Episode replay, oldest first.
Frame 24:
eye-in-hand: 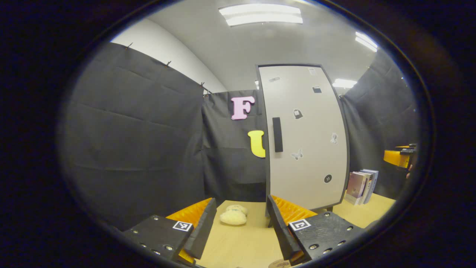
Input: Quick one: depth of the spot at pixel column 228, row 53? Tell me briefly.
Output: It's about 2.347 m away.
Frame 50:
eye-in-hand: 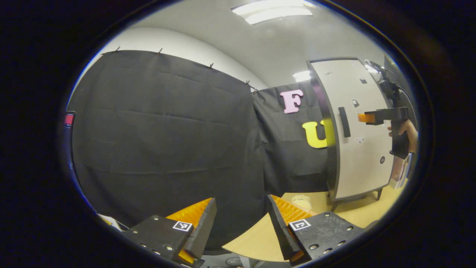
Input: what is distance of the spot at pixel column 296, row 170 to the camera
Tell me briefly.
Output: About 1.179 m from the camera.
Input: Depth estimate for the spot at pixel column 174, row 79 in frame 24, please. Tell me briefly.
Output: Roughly 1.171 m from the viewpoint.
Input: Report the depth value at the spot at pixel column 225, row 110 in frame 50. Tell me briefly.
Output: Estimated at 1.278 m.
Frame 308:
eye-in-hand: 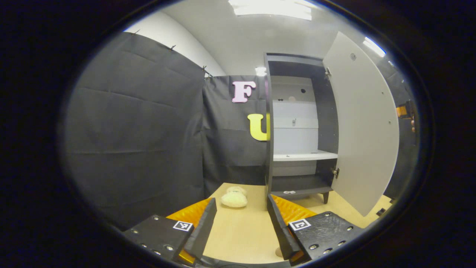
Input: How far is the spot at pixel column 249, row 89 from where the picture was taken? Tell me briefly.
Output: I'd estimate 1.507 m.
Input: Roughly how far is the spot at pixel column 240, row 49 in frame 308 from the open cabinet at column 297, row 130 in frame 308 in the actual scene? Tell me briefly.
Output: About 3.064 m.
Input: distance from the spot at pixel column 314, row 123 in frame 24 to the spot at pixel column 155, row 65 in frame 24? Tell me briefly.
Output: About 1.552 m apart.
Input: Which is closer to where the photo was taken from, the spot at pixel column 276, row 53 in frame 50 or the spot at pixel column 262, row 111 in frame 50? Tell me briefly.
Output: the spot at pixel column 262, row 111 in frame 50
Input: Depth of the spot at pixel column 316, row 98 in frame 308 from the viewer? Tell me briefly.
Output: 0.717 m, roughly.
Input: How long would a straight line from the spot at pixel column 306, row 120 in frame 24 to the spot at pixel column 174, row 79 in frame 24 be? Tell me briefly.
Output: Roughly 1.473 m in a straight line.
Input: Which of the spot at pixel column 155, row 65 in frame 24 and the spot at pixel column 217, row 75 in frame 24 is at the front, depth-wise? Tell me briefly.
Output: It's the spot at pixel column 155, row 65 in frame 24.
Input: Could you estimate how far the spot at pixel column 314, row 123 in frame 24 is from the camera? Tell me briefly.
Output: Around 0.491 m.
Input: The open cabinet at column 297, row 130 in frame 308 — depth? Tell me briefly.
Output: Estimated at 0.765 m.
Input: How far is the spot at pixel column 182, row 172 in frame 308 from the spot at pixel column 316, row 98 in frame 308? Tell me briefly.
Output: That's roughly 1.409 m.
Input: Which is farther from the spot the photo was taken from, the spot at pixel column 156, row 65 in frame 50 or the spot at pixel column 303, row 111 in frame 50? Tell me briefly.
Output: That would be the spot at pixel column 303, row 111 in frame 50.
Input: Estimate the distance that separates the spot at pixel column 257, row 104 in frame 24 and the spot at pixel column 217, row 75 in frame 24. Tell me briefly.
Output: It comes to 2.492 m.
